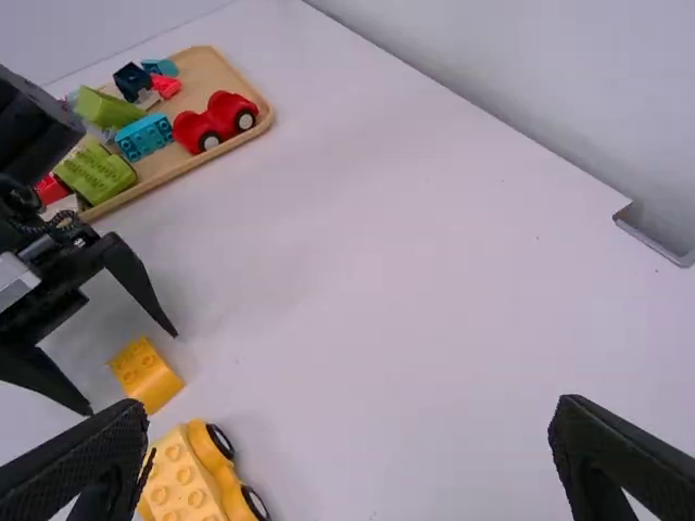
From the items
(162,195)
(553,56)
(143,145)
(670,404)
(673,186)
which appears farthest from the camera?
(143,145)

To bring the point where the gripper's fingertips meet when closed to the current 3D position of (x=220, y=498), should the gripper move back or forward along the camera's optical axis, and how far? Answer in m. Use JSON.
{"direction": "forward", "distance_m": 0.145}

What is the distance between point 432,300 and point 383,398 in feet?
0.281

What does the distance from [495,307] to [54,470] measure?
0.966 feet

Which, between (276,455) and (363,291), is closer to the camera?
(276,455)

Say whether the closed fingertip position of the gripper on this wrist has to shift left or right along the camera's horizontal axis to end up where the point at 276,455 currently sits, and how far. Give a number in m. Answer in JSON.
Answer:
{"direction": "left", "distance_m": 0.049}

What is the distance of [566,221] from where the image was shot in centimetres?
35.2

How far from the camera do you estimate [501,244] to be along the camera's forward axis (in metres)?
0.349

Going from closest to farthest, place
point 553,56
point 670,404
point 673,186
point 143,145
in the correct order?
1. point 670,404
2. point 673,186
3. point 553,56
4. point 143,145

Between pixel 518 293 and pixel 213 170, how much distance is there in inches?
13.38

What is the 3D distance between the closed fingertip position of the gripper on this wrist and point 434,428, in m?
0.200

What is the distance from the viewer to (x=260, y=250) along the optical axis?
15.35 inches

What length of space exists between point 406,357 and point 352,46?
1.523 feet

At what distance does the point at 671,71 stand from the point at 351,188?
264 mm

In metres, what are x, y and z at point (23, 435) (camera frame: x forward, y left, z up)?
(0.320, 0.247, -0.129)

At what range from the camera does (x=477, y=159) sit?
41.4cm

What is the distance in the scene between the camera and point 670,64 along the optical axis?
0.301 meters

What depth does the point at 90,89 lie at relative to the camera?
19.07 inches

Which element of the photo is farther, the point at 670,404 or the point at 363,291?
the point at 363,291

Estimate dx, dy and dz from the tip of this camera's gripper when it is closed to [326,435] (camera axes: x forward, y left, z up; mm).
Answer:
(187, 16, -78)

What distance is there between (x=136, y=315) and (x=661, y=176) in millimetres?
459

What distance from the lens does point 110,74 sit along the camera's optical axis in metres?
0.662

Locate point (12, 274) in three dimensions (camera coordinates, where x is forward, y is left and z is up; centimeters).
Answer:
(22.6, 18.0, -0.5)

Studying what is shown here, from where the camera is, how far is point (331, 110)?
1.643ft

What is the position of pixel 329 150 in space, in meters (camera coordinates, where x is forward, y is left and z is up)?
(0.458, 0.021, 0.124)

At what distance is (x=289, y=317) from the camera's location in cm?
34.2

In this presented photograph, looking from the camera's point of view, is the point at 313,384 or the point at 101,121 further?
the point at 101,121
